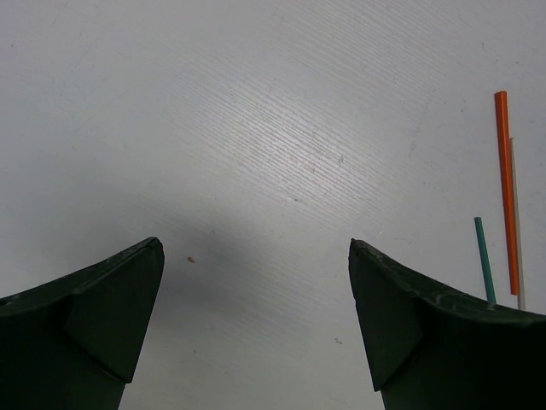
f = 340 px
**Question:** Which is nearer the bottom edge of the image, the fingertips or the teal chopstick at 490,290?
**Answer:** The teal chopstick at 490,290.

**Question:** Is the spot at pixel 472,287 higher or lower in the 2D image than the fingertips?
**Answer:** Lower.

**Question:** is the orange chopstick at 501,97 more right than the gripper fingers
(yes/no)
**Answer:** Yes.

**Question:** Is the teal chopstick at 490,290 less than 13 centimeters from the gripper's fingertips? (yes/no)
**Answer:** No.

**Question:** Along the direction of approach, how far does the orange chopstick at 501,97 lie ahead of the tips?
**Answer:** 18.0 centimeters.

